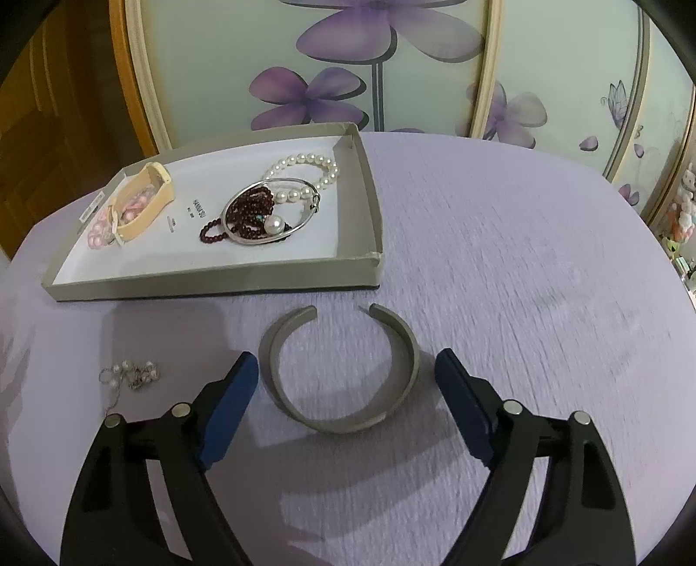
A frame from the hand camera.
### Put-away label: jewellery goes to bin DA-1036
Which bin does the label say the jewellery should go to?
The jewellery should go to bin DA-1036.

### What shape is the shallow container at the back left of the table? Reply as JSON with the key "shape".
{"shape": "rectangular"}

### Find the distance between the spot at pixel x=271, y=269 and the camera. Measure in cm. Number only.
13

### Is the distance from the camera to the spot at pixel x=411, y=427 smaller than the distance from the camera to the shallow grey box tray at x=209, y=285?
Yes

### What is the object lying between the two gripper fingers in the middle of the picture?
A grey open cuff bangle

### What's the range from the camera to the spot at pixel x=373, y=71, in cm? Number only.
46

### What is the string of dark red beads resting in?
The shallow grey box

